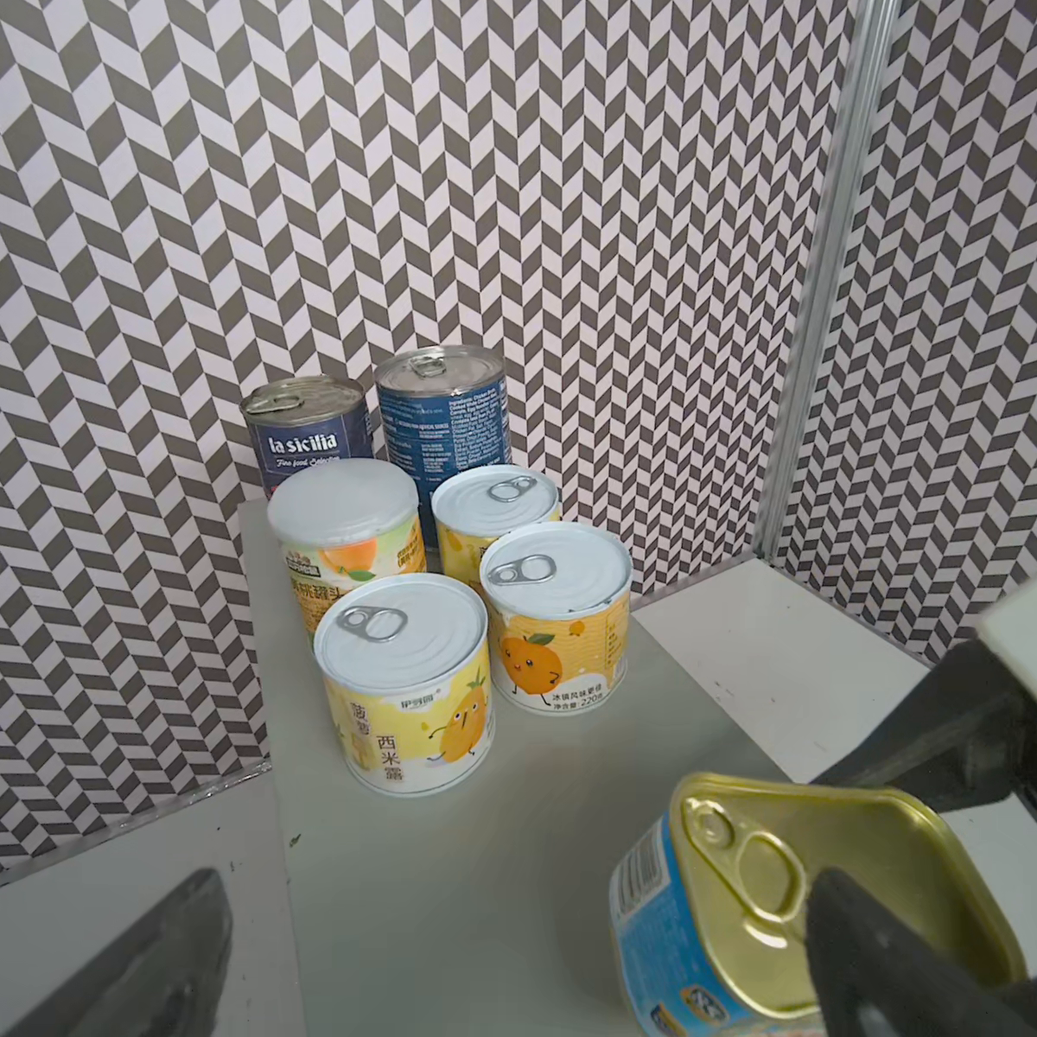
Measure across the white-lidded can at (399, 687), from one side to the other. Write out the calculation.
True size: about 6.9 cm
Opposite edges: (330, 705), (489, 665)
Apparent size = sqrt((489 - 330)^2 + (705 - 665)^2) = 164 px
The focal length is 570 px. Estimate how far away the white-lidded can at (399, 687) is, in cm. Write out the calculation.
Depth = focal length * true size / apparent size = 570 * 6.9 / 164 = 24.0 cm
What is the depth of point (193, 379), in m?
0.520
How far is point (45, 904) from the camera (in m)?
0.592
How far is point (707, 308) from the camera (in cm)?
75.7
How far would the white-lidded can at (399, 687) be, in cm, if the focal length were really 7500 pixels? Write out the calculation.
Depth = focal length * true size / apparent size = 7500 * 6.9 / 164 = 315.5 cm
